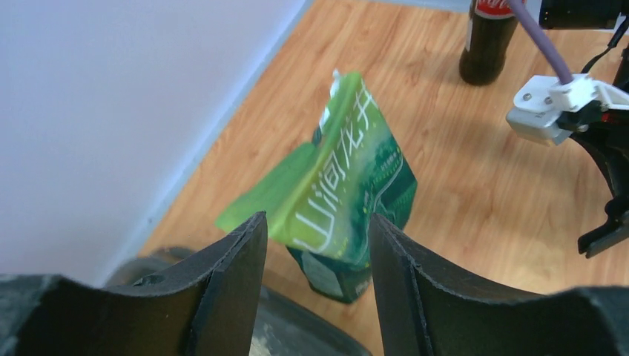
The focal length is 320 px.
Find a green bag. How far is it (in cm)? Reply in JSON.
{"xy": [343, 178], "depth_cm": 29.9}
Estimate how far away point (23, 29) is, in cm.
33.8
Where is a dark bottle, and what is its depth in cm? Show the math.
Location: (492, 24)
Edges: (467, 38), (507, 46)
Apparent size = √((507 − 467)² + (46 − 38)²) = 41 px
True size ≈ 5.5 cm
Depth = focal length × true size / apparent size = 320 × 5.5 / 41 = 42.9 cm
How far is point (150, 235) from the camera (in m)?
0.526
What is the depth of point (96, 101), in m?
0.420
